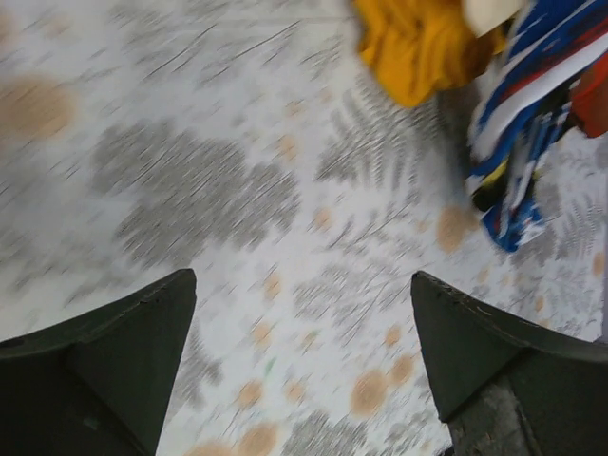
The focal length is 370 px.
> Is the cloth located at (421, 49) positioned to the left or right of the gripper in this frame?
right
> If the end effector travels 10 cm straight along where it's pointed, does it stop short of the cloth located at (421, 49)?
yep
